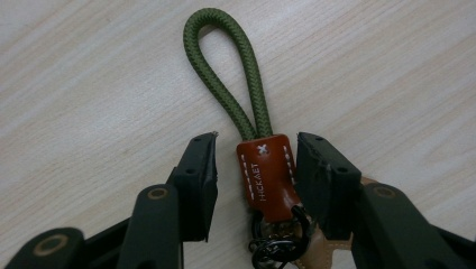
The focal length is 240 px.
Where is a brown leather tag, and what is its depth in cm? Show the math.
Position in the image: (267, 177)
Edge pixels: (261, 139), (279, 221)
Size in the image = √((279 - 261)² + (221 - 139)²) = 84 px
Actual size ≈ 3.6 cm
Depth = focal length · actual size / size in the image = 240 · 3.6 / 84 = 10.3 cm
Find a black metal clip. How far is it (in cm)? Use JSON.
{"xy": [275, 247], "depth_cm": 9.8}
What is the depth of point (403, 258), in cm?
4.8
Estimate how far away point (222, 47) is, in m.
0.12
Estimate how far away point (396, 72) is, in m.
0.12
